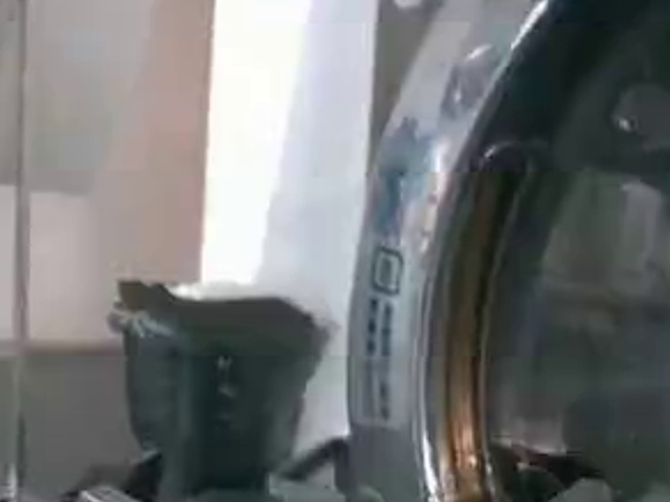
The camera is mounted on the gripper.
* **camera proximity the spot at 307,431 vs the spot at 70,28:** the spot at 70,28
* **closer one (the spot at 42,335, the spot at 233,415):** the spot at 233,415
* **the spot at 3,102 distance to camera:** 1.36 metres
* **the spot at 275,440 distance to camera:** 1.69 metres
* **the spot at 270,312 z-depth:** 1.69 metres
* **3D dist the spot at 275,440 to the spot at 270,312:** 0.29 metres
